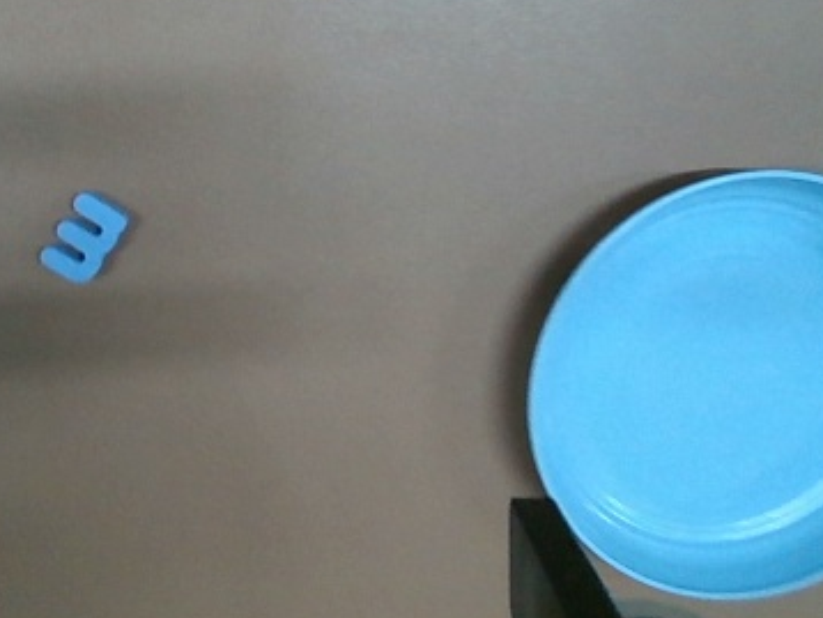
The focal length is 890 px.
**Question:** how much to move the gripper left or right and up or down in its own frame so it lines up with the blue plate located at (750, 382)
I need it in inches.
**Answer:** Go 8.6 inches right and 2.3 inches down.

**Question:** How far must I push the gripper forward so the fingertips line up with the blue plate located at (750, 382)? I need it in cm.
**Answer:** Looks like 23.9 centimetres.

